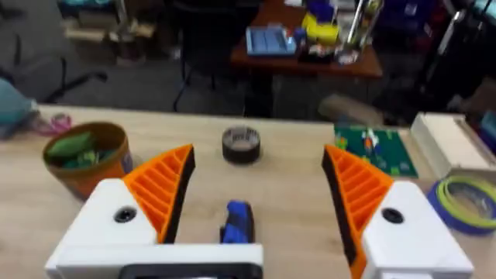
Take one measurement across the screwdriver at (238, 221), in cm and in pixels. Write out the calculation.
Real span: about 4.7 cm
Edge pixels: (225, 221), (253, 221)
Span in pixels = 253 - 225 = 28 px
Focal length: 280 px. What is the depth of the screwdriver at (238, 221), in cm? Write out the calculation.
Distance from the camera = focal length * real span / span in pixels = 280 * 4.7 / 28 = 47.0 cm
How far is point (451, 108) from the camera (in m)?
2.228
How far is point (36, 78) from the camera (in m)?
2.710
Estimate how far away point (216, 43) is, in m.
1.866
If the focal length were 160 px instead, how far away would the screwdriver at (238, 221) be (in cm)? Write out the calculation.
Distance from the camera = focal length * real span / span in pixels = 160 * 4.7 / 28 = 26.9 cm
